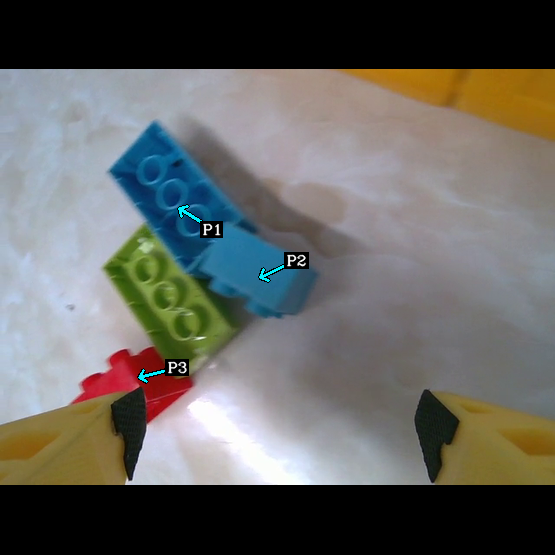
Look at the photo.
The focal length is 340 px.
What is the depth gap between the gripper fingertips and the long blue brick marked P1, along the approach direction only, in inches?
approximately 2.7 inches

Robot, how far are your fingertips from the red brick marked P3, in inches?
approximately 2.4 inches

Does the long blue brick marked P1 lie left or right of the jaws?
left

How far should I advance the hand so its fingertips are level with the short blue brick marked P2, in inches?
approximately 1.3 inches

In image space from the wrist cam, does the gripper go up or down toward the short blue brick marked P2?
up

